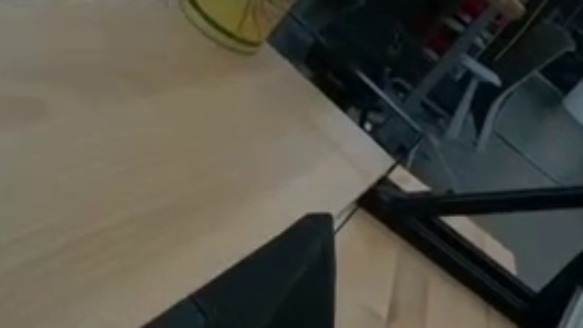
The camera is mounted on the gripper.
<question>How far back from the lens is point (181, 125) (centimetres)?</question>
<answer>38.9</answer>
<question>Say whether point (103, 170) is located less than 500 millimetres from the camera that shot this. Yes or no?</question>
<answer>yes</answer>
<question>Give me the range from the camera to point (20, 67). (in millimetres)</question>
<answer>344</answer>
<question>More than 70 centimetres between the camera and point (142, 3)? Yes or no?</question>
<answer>no</answer>
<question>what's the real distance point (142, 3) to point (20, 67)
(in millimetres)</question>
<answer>146</answer>
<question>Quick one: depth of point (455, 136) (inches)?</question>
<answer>125.1</answer>
